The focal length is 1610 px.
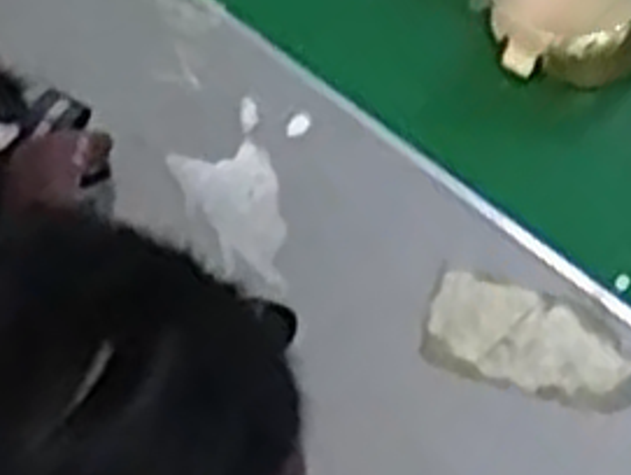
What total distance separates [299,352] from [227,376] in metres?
0.070

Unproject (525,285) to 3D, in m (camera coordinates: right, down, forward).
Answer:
(0.048, 0.011, 0.373)

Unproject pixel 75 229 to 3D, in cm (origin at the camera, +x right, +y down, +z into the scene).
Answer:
(-4.5, -0.2, 30.2)

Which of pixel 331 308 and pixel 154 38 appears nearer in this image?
pixel 331 308

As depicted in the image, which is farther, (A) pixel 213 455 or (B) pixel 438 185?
(B) pixel 438 185

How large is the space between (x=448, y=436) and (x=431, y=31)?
135 mm

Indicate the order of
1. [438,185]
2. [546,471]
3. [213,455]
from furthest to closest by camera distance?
[438,185] > [546,471] > [213,455]

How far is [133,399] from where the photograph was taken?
289 mm

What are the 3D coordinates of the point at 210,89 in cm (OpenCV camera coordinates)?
(-2.6, -3.7, 40.4)

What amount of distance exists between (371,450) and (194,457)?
0.075 meters

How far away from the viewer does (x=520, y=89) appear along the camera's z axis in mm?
436

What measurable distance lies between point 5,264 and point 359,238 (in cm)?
10.6

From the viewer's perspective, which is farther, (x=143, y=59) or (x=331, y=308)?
(x=143, y=59)

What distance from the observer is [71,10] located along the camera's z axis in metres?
0.419

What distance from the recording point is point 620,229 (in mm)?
412

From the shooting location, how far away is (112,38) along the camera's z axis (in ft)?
1.356

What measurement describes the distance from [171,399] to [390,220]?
0.107m

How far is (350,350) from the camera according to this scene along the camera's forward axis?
0.363 meters

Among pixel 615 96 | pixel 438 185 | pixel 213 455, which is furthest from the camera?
pixel 615 96

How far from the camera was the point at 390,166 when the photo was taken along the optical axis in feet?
1.278

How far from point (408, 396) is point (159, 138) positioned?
9.2 cm

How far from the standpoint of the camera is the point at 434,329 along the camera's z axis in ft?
1.201

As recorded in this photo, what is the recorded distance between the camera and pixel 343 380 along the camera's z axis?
358 millimetres
